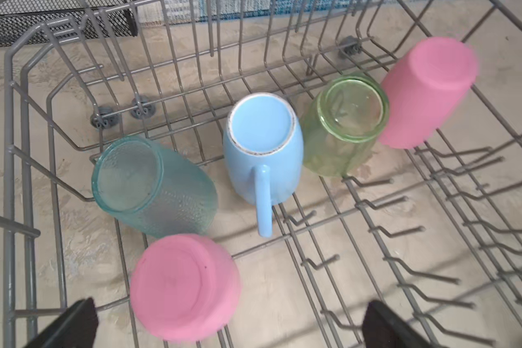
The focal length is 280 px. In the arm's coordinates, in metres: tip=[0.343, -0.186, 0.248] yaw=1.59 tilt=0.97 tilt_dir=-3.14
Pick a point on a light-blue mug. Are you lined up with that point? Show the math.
Light-blue mug: at (264, 145)
Spot straight below the gripper: (222, 320)
Error right in the picture ≈ 0.033 m
Error up in the picture ≈ 0.115 m
Picture right, in the arm's axes = (cos(yaw), sin(yaw)) = (cos(1.59), sin(1.59)) = (-0.019, 1.000)
Picture up, in the arm's axes = (-sin(yaw), cos(yaw)) = (-1.000, -0.019)
Move = error right × picture right + error up × picture up = 0.033 × (-0.019, 1.000) + 0.115 × (-1.000, -0.019) = (-0.116, 0.031) m
Target = tip + move = (0.343, -0.186) + (-0.116, 0.031) = (0.227, -0.155) m
Length of the move = √((-0.116)² + 0.031²) = 0.120 m
Lined up (within 0.02 m)? 0.120 ≥ 0.02, so no
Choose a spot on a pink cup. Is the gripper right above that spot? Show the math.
Pink cup: at (430, 79)
Spot straight below the gripper: (222, 320)
Error right in the picture ≈ 0.191 m
Error up in the picture ≈ 0.178 m
Picture right, in the arm's axes = (cos(yaw), sin(yaw)) = (cos(1.59), sin(1.59)) = (-0.019, 1.000)
Picture up, in the arm's axes = (-sin(yaw), cos(yaw)) = (-1.000, -0.019)
Move = error right × picture right + error up × picture up = 0.191 × (-0.019, 1.000) + 0.178 × (-1.000, -0.019) = (-0.182, 0.188) m
Target = tip + move = (0.343, -0.186) + (-0.182, 0.188) = (0.161, 0.002) m
Length of the move = √((-0.182)² + 0.188²) = 0.262 m
Lined up (within 0.02 m)? 0.262 ≥ 0.02, so no
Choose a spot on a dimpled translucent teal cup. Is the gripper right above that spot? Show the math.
Dimpled translucent teal cup: at (151, 188)
Spot straight below the gripper: (222, 320)
Error right in the picture ≈ -0.051 m
Error up in the picture ≈ 0.077 m
Picture right, in the arm's axes = (cos(yaw), sin(yaw)) = (cos(1.59), sin(1.59)) = (-0.019, 1.000)
Picture up, in the arm's axes = (-sin(yaw), cos(yaw)) = (-1.000, -0.019)
Move = error right × picture right + error up × picture up = -0.051 × (-0.019, 1.000) + 0.077 × (-1.000, -0.019) = (-0.076, -0.052) m
Target = tip + move = (0.343, -0.186) + (-0.076, -0.052) = (0.267, -0.238) m
Length of the move = √((-0.076)² + (-0.052)²) = 0.092 m
Lined up (within 0.02 m)? 0.092 ≥ 0.02, so no
